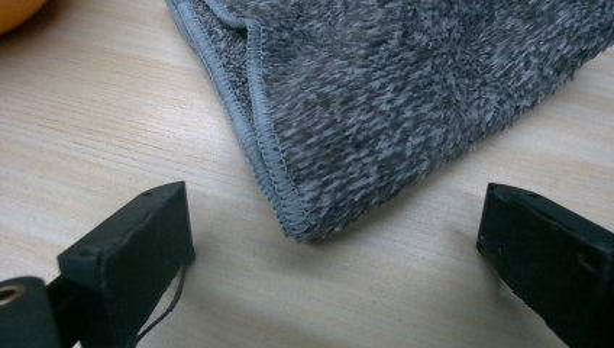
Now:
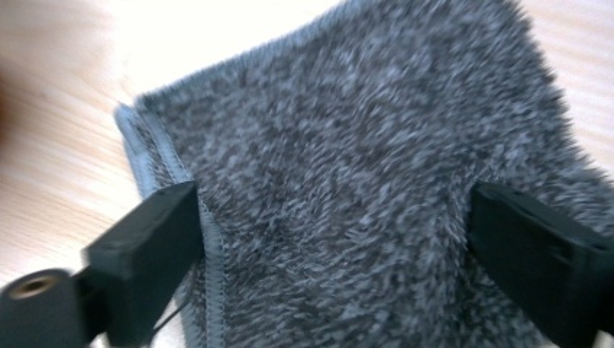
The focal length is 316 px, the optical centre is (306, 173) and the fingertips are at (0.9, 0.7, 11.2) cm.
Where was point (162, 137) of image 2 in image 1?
out of view
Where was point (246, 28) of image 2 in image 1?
out of view
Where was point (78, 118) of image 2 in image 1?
[123, 0]
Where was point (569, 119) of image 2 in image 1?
out of view
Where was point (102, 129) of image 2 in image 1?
[144, 6]
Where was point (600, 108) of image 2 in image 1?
out of view
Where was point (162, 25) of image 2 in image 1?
out of view
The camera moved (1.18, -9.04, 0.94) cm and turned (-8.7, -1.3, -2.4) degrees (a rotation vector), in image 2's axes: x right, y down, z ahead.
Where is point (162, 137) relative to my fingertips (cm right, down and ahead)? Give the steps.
Match in image 1: out of view, so can't triangulate
Estimated depth ~ 10.6 cm
Right of the camera = (x - centre x) * depth / focal length = (162 - 306) * 10.6 / 316 = -4.8 cm
Down from the camera = (y - centre y) * depth / focal length = (137 - 173) * 10.6 / 316 = -1.2 cm
Offset = (right, down, depth) - fingertips = (-4.8, -1.2, 10.6) - (0.9, 0.7, 11.2) = (-5.7, -1.9, -0.6) cm
Would the fingertips close on that exact spot? no
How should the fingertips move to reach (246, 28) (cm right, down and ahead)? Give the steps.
Match in image 1: out of view, so can't triangulate
Estimated depth ~ 15.0 cm
Right of the camera = (x - centre x) * depth / focal length = (246 - 306) * 15.0 / 316 = -2.8 cm
Down from the camera = (y - centre y) * depth / focal length = (28 - 173) * 15.0 / 316 = -6.9 cm
Offset = (right, down, depth) - fingertips = (-2.8, -6.9, 15.0) - (0.9, 0.7, 11.2) = (-3.7, -7.6, 3.8) cm
Would the fingertips close on that exact spot? no
